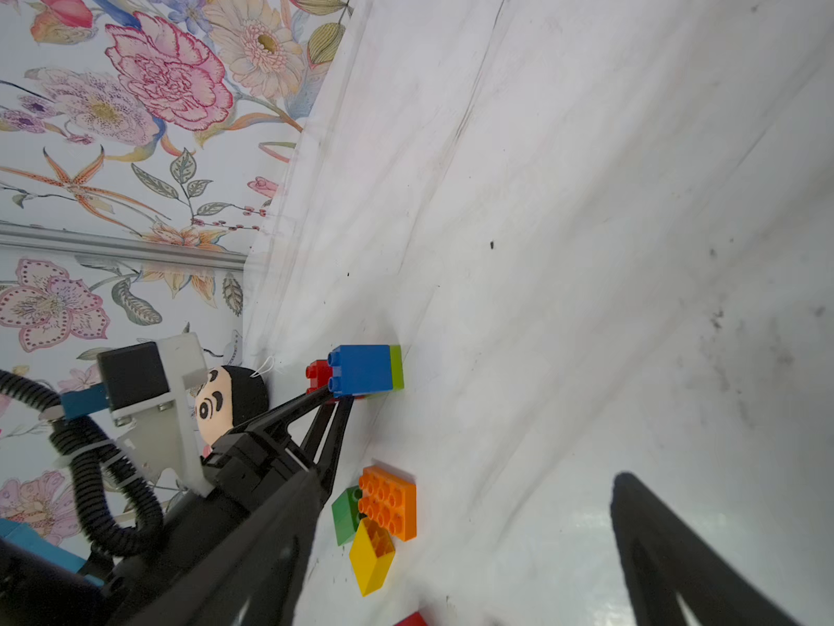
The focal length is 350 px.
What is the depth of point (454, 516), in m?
0.211
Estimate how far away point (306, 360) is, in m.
0.435
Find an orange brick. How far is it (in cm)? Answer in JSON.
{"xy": [387, 503], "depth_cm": 25.0}
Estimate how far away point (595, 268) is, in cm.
15.4
